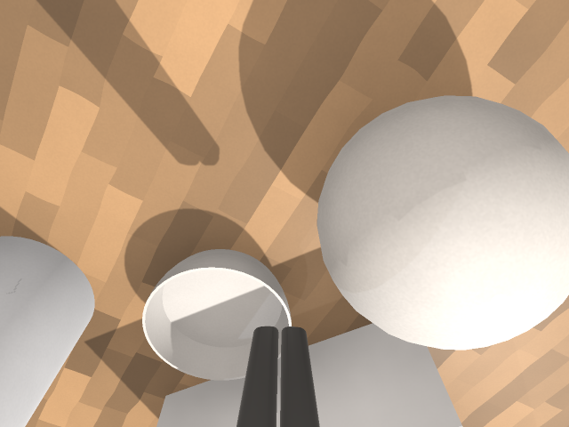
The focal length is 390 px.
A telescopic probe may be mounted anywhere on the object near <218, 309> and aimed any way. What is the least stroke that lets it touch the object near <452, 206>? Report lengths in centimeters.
~2.7 cm

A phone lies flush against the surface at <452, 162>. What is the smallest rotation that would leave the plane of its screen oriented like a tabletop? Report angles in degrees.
~50°

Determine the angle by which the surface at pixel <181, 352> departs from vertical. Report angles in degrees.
~10°

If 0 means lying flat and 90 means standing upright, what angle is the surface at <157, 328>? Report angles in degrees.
~80°

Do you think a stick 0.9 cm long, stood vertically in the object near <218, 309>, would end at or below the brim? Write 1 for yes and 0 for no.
1

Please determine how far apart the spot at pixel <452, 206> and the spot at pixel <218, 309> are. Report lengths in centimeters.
~10.9 cm

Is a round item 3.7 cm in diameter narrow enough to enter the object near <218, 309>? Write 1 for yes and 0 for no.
1

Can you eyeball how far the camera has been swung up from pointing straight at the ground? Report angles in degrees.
~27°

